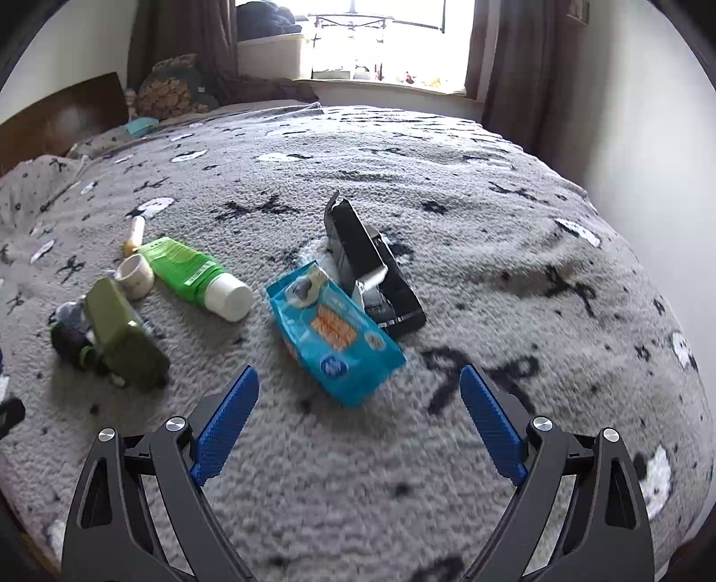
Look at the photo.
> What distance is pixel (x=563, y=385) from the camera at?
about 0.141 m
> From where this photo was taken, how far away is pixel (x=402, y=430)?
about 0.125 m
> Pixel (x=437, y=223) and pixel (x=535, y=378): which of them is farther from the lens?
pixel (x=437, y=223)
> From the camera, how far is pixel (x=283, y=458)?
about 0.113 m
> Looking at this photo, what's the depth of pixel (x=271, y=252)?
about 0.228 m
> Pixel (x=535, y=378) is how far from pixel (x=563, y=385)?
about 0.025 m
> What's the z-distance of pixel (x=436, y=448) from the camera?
about 0.118 m
